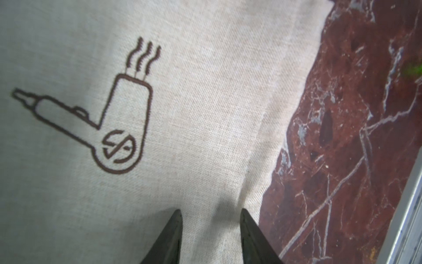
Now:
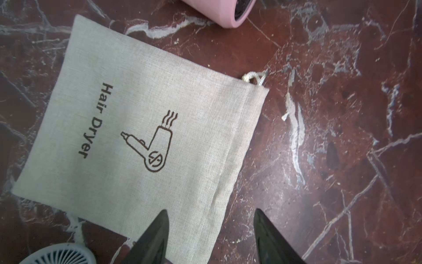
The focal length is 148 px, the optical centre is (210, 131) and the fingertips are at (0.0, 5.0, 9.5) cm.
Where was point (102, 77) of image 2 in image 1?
out of view
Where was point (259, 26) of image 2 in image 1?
out of view
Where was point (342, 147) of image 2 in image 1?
[339, 118]
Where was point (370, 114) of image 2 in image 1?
[372, 79]
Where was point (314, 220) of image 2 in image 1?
[293, 214]
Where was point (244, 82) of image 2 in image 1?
out of view
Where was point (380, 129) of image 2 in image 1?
[376, 101]
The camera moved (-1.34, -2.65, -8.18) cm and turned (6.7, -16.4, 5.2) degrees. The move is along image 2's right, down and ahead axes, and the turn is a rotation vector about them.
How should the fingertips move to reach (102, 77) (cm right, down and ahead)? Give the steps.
Same point in image 1: out of view, so can't triangulate
Depth ≈ 18.5 cm
Right of the camera ≈ -13.6 cm
Down from the camera ≈ -6.3 cm
From the fingertips = (right, down, depth) - fingertips = (-13.6, -6.3, 18.5) - (0.0, 5.0, 9.5) = (-13.6, -11.3, 9.0) cm
Would the fingertips close on that exact spot? no
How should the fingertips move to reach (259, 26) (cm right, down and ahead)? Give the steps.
Same point in image 1: out of view, so can't triangulate
Depth ≈ 18.1 cm
Right of the camera ≈ 6.0 cm
Down from the camera ≈ -12.1 cm
From the fingertips = (right, down, depth) - fingertips = (6.0, -12.1, 18.1) - (0.0, 5.0, 9.5) = (6.0, -17.1, 8.6) cm
Would the fingertips close on that exact spot? no
